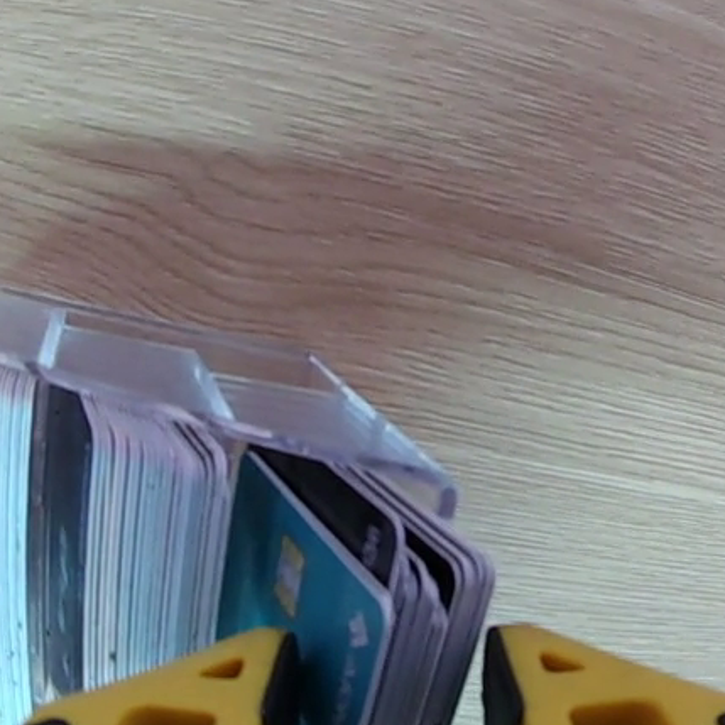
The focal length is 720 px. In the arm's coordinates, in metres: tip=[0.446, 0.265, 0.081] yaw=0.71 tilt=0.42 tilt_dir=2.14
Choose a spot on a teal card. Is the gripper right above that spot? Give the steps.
Teal card: pixel (303, 602)
Going straight down, the gripper lands at: (399, 657)
Error right in the picture ≈ -0.013 m
Error up in the picture ≈ 0.009 m
Picture right, in the arm's axes = (cos(yaw), sin(yaw)) = (cos(0.71), sin(0.71)) = (0.758, 0.652)
Picture up, in the arm's axes = (-sin(yaw), cos(yaw)) = (-0.652, 0.758)
Move = error right · picture right + error up · picture up = -0.013 · (0.758, 0.652) + 0.009 · (-0.652, 0.758) = (-0.016, -0.002) m
New position = tip + move = (0.446, 0.265) + (-0.016, -0.002) = (0.430, 0.263) m
Distance to move = √((-0.016)² + (-0.002)²) = 0.016 m
Lined up (within 0.02 m)? 0.016 < 0.02, so yes
